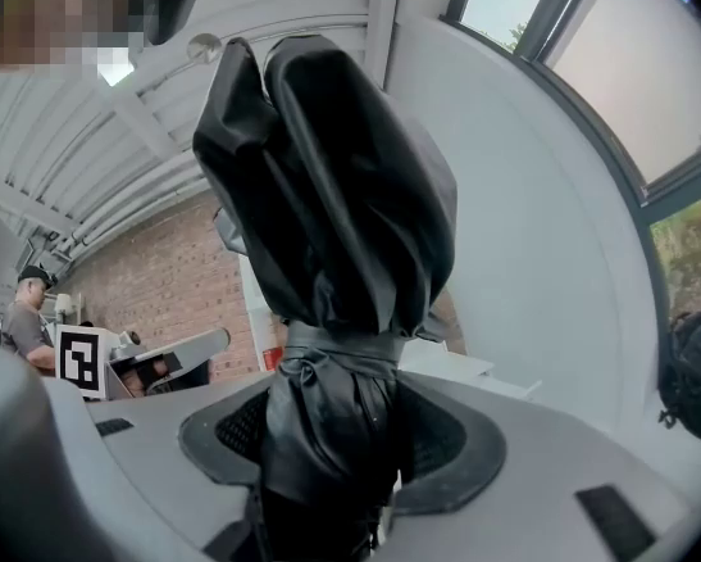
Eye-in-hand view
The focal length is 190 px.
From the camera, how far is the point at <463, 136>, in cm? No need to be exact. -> Depth: 80 centimetres.
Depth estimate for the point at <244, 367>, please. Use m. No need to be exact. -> Around 1.26 metres.
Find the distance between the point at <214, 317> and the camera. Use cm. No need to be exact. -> About 132 centimetres.
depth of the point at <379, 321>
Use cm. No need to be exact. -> About 9 centimetres.
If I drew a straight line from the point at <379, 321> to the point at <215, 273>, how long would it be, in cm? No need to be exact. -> Just about 172 centimetres.
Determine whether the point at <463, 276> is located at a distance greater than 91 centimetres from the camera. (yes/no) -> Yes
